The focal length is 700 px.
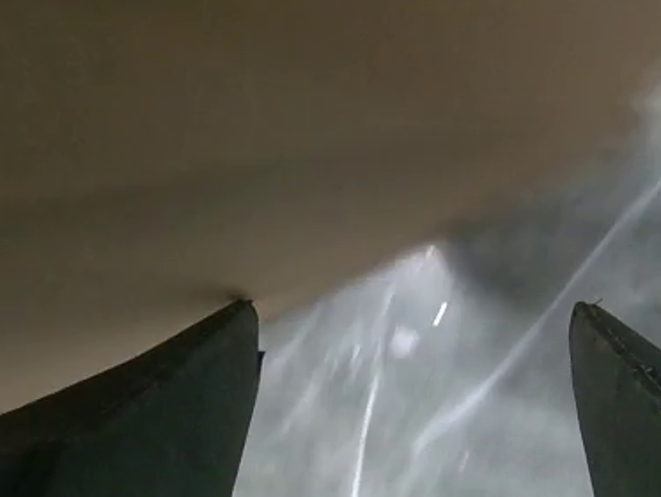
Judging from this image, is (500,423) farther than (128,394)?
Yes

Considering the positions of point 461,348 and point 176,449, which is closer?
point 176,449

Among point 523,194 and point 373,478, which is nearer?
point 523,194

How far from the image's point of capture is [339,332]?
0.21m

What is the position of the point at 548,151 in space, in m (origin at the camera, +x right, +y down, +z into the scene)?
(0.055, -0.024, 0.169)

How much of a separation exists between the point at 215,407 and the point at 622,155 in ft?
0.36

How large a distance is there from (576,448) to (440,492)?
0.04 meters

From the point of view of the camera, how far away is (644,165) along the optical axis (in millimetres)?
161

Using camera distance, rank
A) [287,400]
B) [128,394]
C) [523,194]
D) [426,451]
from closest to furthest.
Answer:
[128,394], [523,194], [426,451], [287,400]

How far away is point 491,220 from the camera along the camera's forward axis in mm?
183

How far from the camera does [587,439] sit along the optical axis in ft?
0.43

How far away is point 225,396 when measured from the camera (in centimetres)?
13.1

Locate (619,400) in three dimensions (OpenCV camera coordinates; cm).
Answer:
(4.5, 2.4, 10.4)

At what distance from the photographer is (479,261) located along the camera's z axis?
0.19 meters

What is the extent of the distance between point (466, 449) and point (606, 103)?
103mm

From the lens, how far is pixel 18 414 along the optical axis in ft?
0.31

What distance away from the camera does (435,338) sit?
0.20 metres

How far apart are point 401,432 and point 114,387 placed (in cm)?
12.2

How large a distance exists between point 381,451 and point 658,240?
0.10 metres

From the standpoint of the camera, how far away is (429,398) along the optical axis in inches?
7.91

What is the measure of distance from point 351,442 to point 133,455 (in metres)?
0.13

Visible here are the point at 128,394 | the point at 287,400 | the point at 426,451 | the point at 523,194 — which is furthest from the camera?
the point at 287,400

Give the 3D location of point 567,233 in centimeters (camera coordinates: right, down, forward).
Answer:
(6.1, -0.4, 17.3)
